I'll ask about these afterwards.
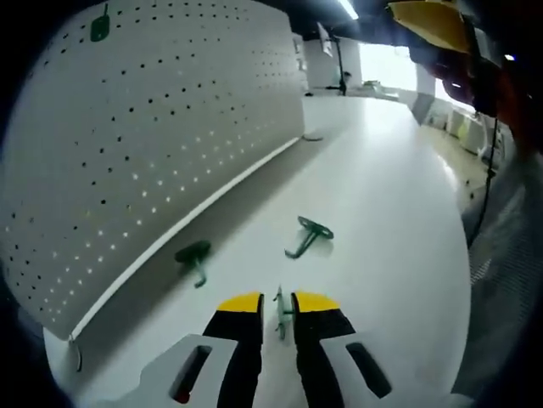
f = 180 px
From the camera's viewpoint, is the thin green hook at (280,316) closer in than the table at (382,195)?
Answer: Yes.
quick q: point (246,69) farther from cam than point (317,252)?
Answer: Yes.
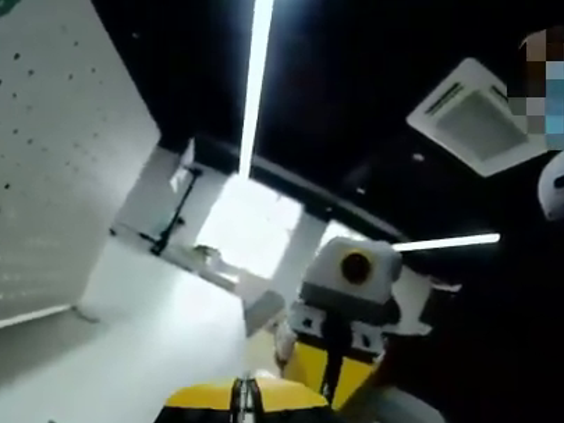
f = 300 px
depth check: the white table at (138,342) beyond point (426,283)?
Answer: No.
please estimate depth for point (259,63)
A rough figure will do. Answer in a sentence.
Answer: Looking through the camera, point (259,63) is about 2377 millimetres away.
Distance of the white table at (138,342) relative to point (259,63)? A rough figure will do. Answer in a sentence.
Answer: The actual distance between point (259,63) and the white table at (138,342) is close to 2472 millimetres.
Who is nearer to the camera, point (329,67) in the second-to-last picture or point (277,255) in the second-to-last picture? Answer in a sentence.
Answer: Of the two, point (329,67) in the second-to-last picture and point (277,255) in the second-to-last picture, the one nearest the camera is point (277,255) in the second-to-last picture.
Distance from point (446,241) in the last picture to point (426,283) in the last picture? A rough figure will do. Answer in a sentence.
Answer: Between point (426,283) in the last picture and point (446,241) in the last picture, the distance is 1938 millimetres.
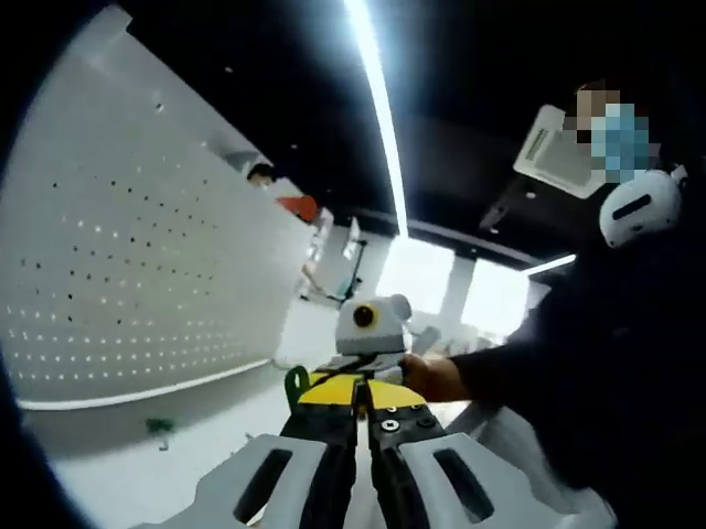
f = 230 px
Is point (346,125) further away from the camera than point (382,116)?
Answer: Yes.
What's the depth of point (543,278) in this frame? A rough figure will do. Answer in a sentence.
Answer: In camera coordinates, point (543,278) has a depth of 4501 millimetres.
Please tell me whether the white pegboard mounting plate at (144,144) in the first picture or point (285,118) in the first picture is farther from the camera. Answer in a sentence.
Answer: Ranking the white pegboard mounting plate at (144,144) in the first picture and point (285,118) in the first picture by depth, the farther comes out as point (285,118) in the first picture.
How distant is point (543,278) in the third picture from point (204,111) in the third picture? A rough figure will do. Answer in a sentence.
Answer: The estimated distance from point (543,278) in the third picture to point (204,111) in the third picture is 7295 millimetres.
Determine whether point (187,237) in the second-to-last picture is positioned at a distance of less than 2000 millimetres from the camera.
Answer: No.
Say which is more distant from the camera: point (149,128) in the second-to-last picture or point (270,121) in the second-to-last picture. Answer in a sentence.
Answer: Between point (149,128) in the second-to-last picture and point (270,121) in the second-to-last picture, the greater distance from the camera belongs to point (270,121) in the second-to-last picture.
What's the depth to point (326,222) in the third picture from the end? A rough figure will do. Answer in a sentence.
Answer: The camera depth at point (326,222) in the third picture from the end is 208 millimetres.
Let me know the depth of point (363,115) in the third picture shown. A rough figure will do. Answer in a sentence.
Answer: The z-distance from the camera to point (363,115) in the third picture shown is 2220 millimetres.
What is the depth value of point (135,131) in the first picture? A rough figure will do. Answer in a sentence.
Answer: Point (135,131) in the first picture is at a depth of 147 millimetres.
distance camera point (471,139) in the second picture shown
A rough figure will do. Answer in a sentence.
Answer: Seen from the camera, point (471,139) in the second picture shown lies at a depth of 1914 millimetres.
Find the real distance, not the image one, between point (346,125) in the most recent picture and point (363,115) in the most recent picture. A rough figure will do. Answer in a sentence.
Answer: A straight line from point (346,125) in the most recent picture to point (363,115) in the most recent picture would be 298 millimetres long.
